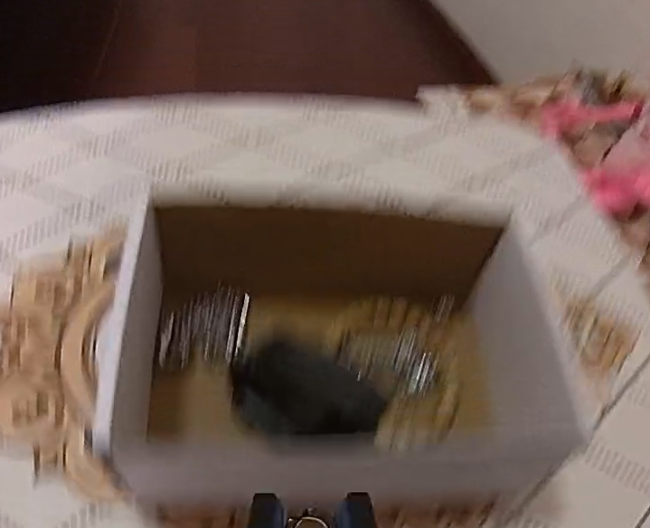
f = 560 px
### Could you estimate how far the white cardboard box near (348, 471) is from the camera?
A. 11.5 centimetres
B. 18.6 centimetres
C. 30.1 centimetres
B. 18.6 centimetres

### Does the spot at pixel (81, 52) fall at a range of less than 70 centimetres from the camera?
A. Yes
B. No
B. No

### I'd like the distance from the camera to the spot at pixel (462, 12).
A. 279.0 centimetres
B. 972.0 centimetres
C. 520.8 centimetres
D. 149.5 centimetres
D. 149.5 centimetres

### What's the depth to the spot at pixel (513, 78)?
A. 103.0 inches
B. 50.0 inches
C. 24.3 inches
B. 50.0 inches

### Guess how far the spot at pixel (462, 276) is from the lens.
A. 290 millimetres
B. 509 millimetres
A. 290 millimetres

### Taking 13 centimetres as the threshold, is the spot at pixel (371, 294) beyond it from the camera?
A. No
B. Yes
B. Yes

